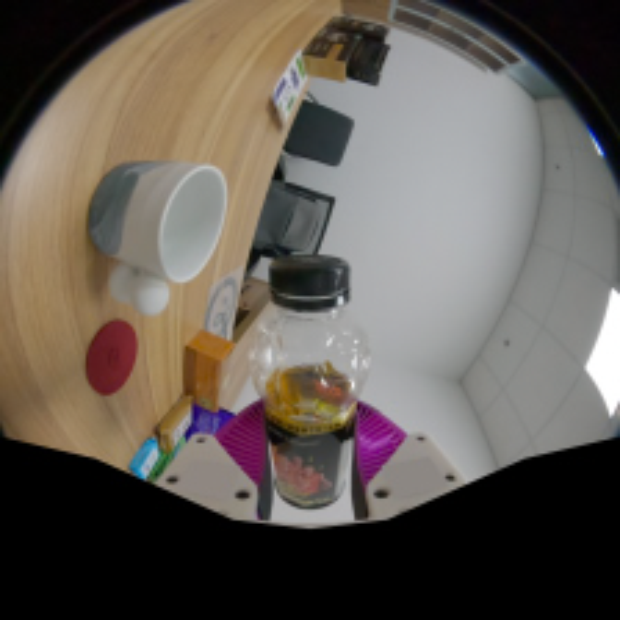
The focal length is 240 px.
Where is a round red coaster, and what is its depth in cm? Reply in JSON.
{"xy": [112, 352], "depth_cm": 19.0}
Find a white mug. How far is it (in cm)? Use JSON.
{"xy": [161, 217], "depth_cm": 10.9}
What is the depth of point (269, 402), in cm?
10.3
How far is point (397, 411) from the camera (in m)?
1.41
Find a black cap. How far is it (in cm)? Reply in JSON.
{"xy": [311, 280], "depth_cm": 9.1}
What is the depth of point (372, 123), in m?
1.21
